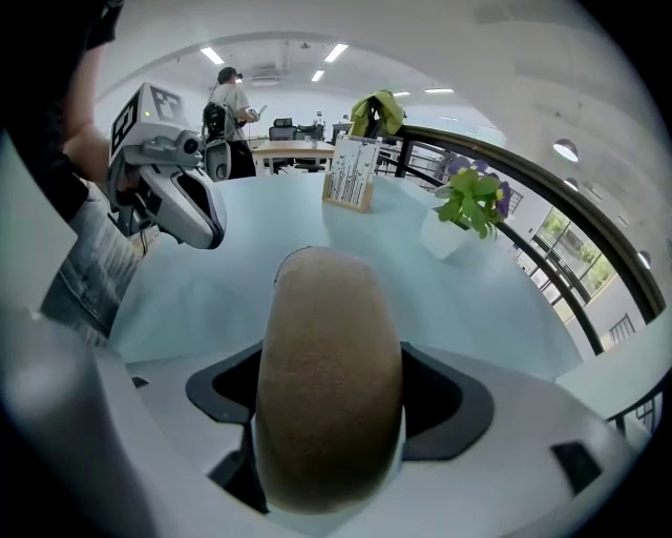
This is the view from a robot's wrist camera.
**Could you estimate how far the spot at (x=461, y=284) is from the camera (m)?**
0.199 metres

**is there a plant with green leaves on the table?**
yes, there is

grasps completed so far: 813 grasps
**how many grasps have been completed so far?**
813 grasps

**Camera distance of the spot at (x=356, y=247) (m)?**
0.231 metres

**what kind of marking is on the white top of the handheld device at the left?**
a black and white square marker

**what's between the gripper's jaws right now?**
a brown, rounded oblong object

**checking depth order, the spot at (x=335, y=212) or the spot at (x=328, y=389) nearer the camera?**
the spot at (x=328, y=389)

